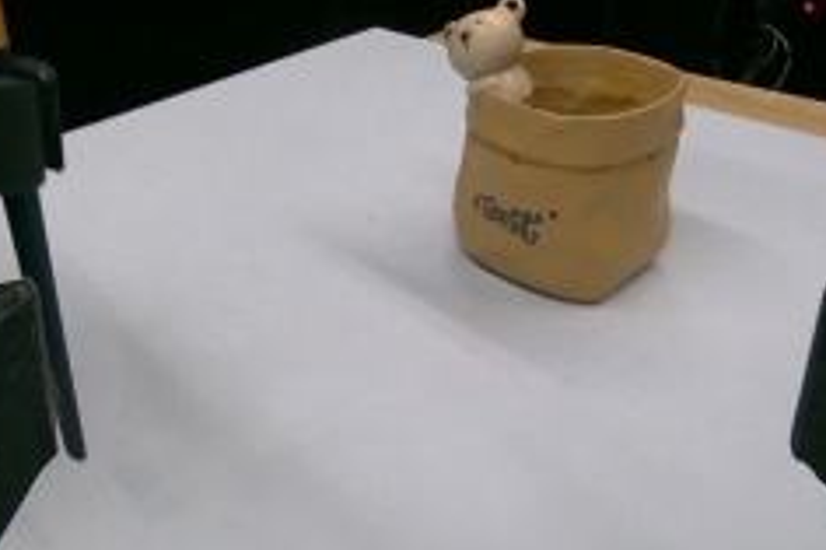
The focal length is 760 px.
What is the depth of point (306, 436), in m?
0.248
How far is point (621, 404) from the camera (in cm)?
24.6
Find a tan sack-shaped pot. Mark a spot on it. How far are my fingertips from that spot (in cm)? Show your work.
Where the fingertips would meet: at (412, 320), depth ~ 11.2 cm
Tan sack-shaped pot: at (561, 215), depth ~ 27.3 cm
Forward = object depth - fingertip depth = 27.3 - 11.2 = 16.1 cm
Right of the fingertips ~ 6.6 cm
Down from the fingertips ~ -2.8 cm
Total distance = sqrt(forward**2 + right**2 + down**2) = sqrt(16.1**2 + 6.6**2 + (-2.8)**2) = 17.6 cm
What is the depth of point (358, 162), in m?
0.416
